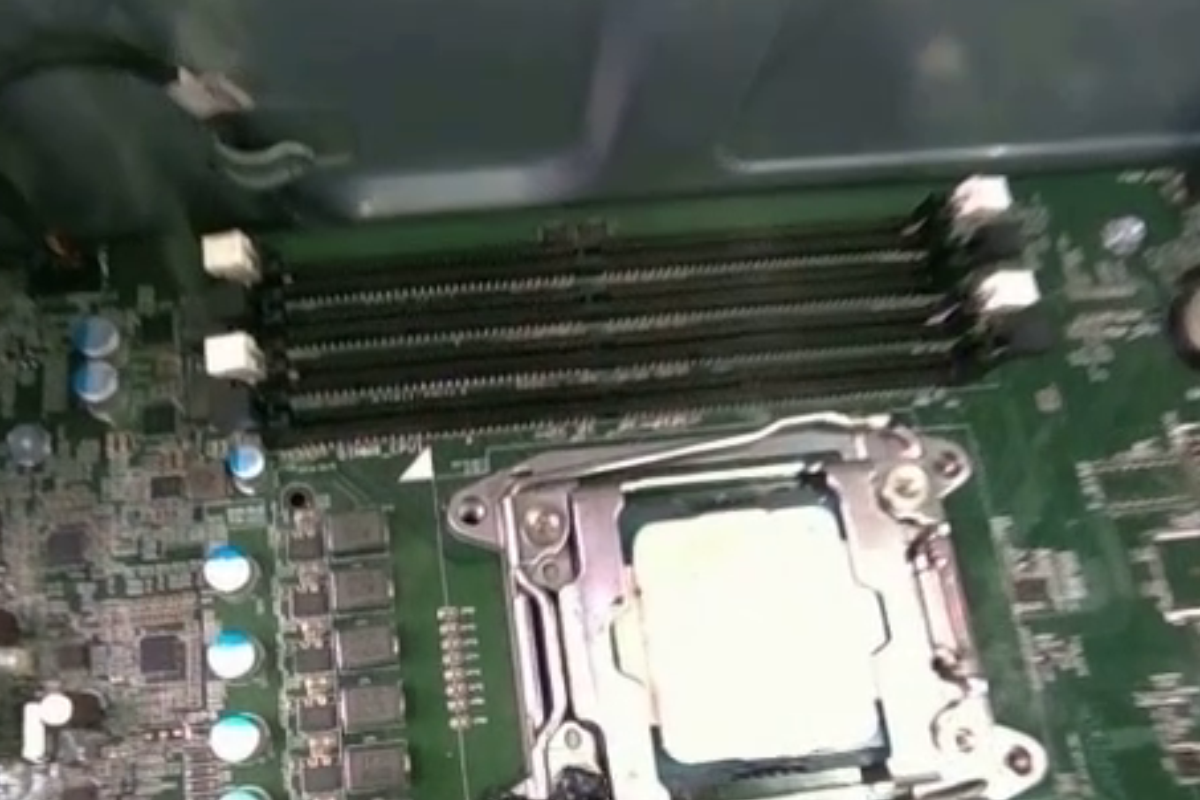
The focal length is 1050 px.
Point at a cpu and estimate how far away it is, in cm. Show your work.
Pixel: (750, 626)
Edges: (614, 641), (884, 628)
Size in the image = √((884 - 614)² + (641 - 628)²) = 270 px
Actual size ≈ 5.0 cm
Depth = focal length × actual size / size in the image = 1050 × 5.0 / 270 = 19.4 cm
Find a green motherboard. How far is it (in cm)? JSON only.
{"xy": [112, 581], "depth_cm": 19.3}
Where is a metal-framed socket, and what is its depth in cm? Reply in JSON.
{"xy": [547, 581], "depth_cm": 19.4}
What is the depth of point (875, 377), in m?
0.211
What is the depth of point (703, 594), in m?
0.190
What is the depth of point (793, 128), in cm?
20.6
